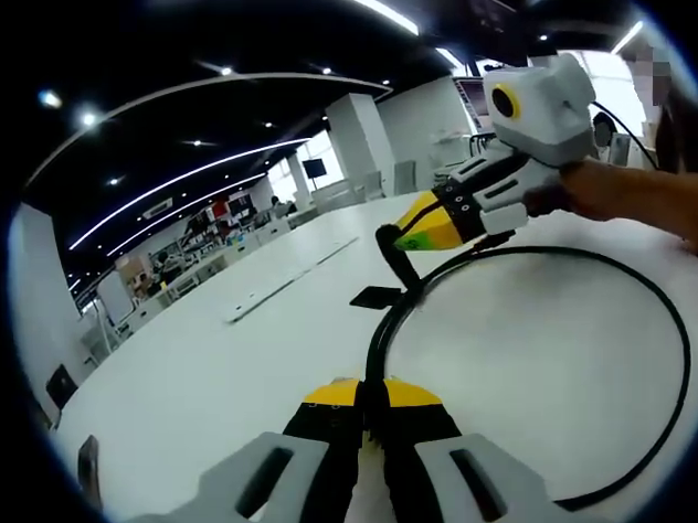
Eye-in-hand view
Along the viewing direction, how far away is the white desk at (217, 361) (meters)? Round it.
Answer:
The white desk at (217, 361) sits about 0.21 meters away.
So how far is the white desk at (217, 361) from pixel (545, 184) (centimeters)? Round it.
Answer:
33 centimeters or so.
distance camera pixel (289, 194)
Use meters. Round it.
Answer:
Estimated at 5.74 meters.
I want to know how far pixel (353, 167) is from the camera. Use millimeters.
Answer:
Its depth is about 4000 millimeters.
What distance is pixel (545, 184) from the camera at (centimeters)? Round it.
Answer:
It's about 10 centimeters away.
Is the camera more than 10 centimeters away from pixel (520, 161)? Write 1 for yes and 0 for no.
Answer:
1
